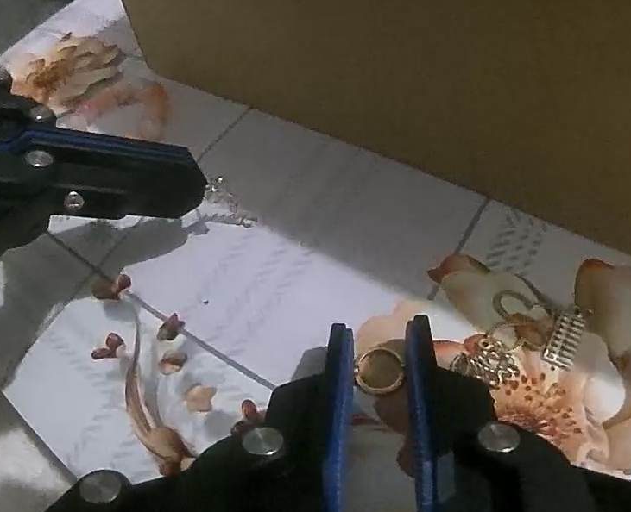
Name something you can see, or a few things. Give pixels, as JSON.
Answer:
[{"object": "ring", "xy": [377, 370]}]

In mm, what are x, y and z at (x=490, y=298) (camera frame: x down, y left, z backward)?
(12, -46, -135)

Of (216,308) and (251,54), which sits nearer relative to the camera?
(216,308)

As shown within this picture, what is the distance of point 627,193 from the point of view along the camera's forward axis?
11.6cm

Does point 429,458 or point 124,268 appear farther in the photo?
point 124,268

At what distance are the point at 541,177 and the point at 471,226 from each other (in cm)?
2.6

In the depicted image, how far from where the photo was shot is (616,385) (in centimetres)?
11.3

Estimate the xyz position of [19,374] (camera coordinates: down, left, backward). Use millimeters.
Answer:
(39, 95, -148)

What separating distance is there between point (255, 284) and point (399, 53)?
7.6 cm

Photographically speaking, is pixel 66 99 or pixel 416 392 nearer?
pixel 416 392

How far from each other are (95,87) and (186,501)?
0.735ft

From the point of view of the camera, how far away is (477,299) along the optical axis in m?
0.14

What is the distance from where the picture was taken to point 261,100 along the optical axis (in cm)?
19.2

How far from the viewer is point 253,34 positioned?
0.16 meters

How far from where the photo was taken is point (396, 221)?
0.16 meters

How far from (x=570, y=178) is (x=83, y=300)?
15.0 centimetres

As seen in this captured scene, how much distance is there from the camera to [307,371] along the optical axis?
0.437ft

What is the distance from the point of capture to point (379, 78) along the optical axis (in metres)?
0.14
